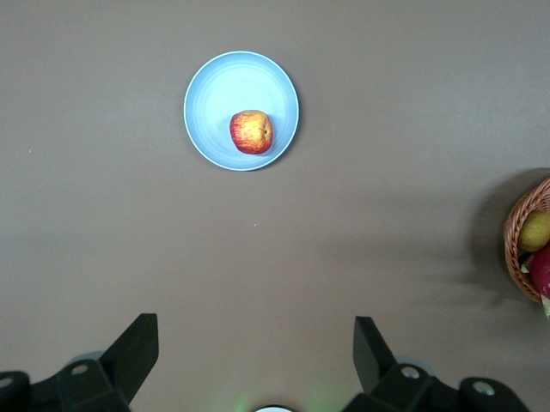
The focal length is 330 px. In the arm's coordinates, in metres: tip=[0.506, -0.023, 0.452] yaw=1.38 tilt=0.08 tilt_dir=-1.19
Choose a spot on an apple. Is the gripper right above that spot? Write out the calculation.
Apple: at (251, 128)
Going straight down, the gripper lands at: (289, 210)
Gap right in the image ≈ -0.055 m
Gap up in the image ≈ 0.141 m
Image right, in the arm's axes = (cos(yaw), sin(yaw)) = (cos(1.38), sin(1.38)) = (0.190, 0.982)
Image up, in the arm's axes = (-sin(yaw), cos(yaw)) = (-0.982, 0.190)
Move = gap right × image right + gap up × image up = -0.055 × (0.190, 0.982) + 0.141 × (-0.982, 0.190) = (-0.149, -0.027) m
Goal = tip + move = (0.506, -0.023) + (-0.149, -0.027) = (0.357, -0.050) m
Distance to move = √((-0.149)² + (-0.027)²) = 0.151 m
Lined up (within 0.02 m)? 0.151 ≥ 0.02, so no
